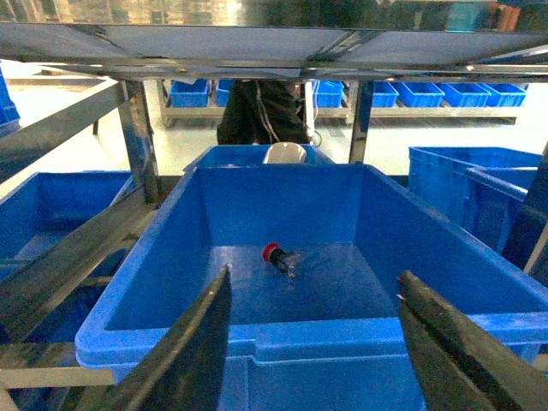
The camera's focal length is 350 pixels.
> Figure out the distance from the fingertips to the big glossy blue plastic tub at x=317, y=342. A rough figure will do. Tell me briefly.
The fingertips are 13 centimeters from the big glossy blue plastic tub at x=317, y=342.
